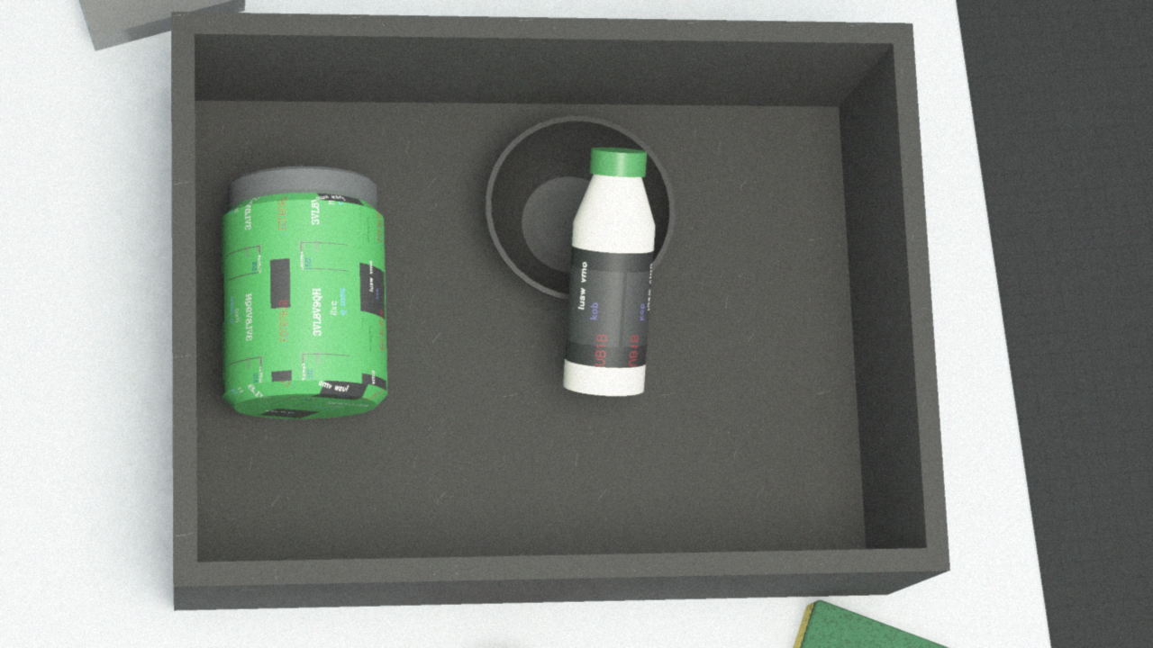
Estimate the distance between the camera and the point at (x=214, y=79). Use m.
Answer:
1.38 m
If I'm looking through this camera, how far away is the jar at (x=303, y=294)? Use m.
Answer:
1.31 m
How far does the point at (x=232, y=277) lie from the point of view of this shot? Use m.
Answer:
1.33 m
I want to know how far the bottle at (x=610, y=278) is from the camera. Use m.
Answer:
1.34 m
Can you tell how far the point at (x=872, y=124) is from the camera? Use m.
Answer:
1.40 m
What distance separates the point at (x=805, y=127) from the camera? Use m.
Answer:
1.47 m
